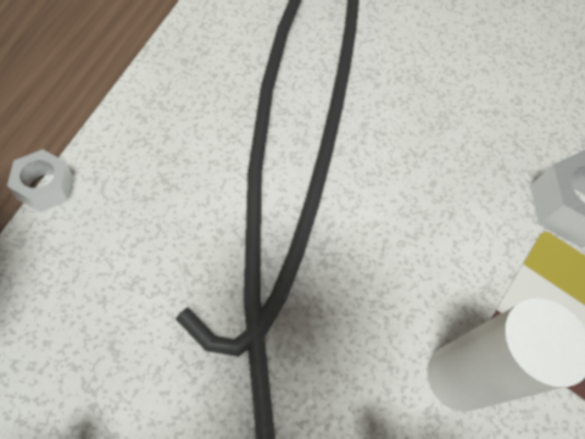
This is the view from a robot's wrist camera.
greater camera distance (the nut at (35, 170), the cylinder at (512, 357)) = nut
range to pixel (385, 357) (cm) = 18
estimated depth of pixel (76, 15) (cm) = 24
